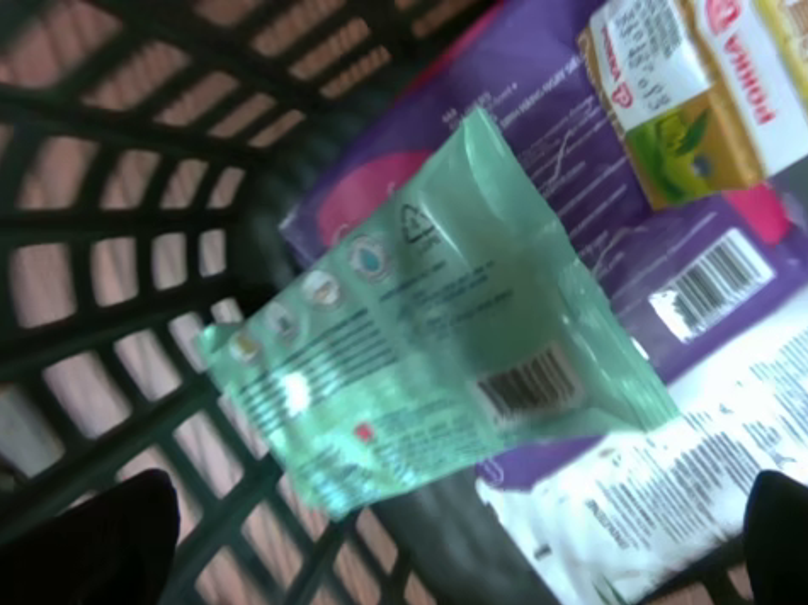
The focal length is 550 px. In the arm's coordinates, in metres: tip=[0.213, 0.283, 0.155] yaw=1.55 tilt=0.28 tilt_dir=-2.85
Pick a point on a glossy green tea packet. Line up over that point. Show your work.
Glossy green tea packet: at (439, 350)
Spot straight below the gripper: (466, 389)
Offset right in the picture ~ -0.008 m
Offset up in the picture ~ 0.011 m
Picture right, in the arm's axes = (cos(yaw), sin(yaw)) = (cos(1.55), sin(1.55)) = (0.021, 1.000)
Picture up, in the arm's axes = (-sin(yaw), cos(yaw)) = (-1.000, 0.021)
Move = offset right * picture right + offset up * picture up = -0.008 * (0.021, 1.000) + 0.011 * (-1.000, 0.021) = (-0.011, -0.008) m
New position = tip + move = (0.213, 0.283) + (-0.011, -0.008) = (0.202, 0.275) m
Length of the move = sqrt((-0.011)**2 + (-0.008)**2) = 0.014 m
Lined up already (within 0.02 m)? 0.014 < 0.02, so yes
